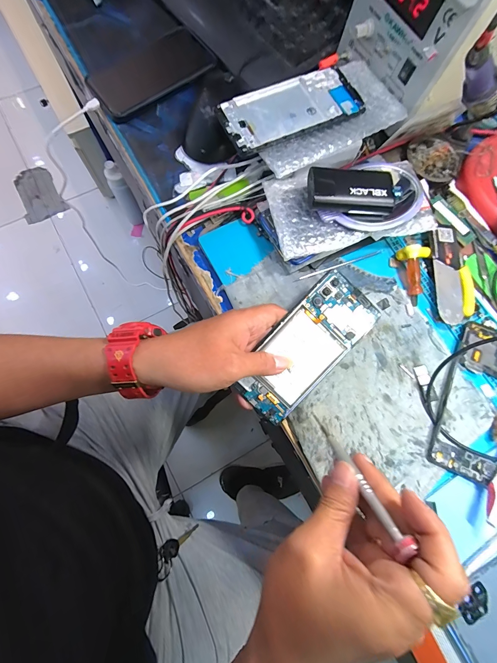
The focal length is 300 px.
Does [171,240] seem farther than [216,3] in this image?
No

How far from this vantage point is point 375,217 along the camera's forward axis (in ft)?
1.043

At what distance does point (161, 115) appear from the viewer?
390 mm

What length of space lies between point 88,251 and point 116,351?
4.701ft

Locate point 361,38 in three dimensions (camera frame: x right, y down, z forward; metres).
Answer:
(0.132, -0.343, 0.350)

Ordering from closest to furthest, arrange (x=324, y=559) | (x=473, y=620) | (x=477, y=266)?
(x=324, y=559), (x=473, y=620), (x=477, y=266)

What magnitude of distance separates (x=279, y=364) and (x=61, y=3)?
62.7 centimetres

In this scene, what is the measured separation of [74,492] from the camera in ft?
1.102

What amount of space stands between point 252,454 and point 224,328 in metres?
0.872

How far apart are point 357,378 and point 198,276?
0.208m

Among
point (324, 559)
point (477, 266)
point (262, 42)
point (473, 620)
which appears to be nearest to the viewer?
point (324, 559)

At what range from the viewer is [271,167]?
318mm

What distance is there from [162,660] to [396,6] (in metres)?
0.825

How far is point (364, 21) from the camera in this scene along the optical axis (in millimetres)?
342

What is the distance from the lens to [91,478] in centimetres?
38.2

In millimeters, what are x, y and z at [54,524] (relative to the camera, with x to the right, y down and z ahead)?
(-181, 180, 279)

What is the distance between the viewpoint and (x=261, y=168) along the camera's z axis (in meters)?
0.365

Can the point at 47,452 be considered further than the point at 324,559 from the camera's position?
Yes

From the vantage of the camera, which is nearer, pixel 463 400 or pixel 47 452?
pixel 463 400

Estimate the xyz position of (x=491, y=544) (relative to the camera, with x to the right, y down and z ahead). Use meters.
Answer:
(0.225, 0.197, 0.277)

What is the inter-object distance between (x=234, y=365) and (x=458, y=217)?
13.23 inches

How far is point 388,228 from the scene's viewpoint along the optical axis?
1.045ft

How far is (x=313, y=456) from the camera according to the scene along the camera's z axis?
293 millimetres
